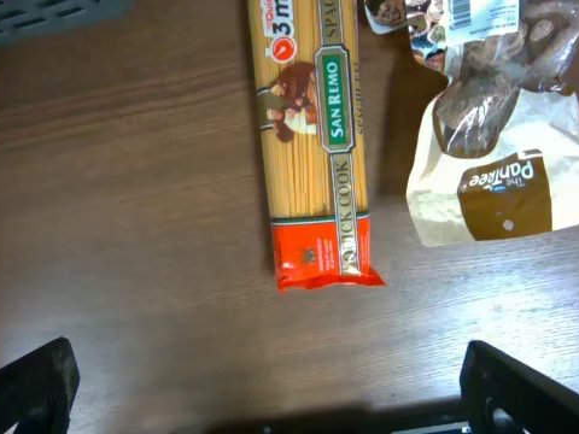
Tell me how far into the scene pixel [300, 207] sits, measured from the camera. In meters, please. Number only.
0.315
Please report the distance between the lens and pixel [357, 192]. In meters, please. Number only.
0.315
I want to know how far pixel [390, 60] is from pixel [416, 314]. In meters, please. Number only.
0.221
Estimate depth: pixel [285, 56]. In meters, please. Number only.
0.299
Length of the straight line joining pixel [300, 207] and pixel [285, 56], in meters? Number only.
0.118
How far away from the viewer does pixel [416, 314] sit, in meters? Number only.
0.357
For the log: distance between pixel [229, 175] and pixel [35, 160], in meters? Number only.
0.186
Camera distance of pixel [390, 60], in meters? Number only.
0.329
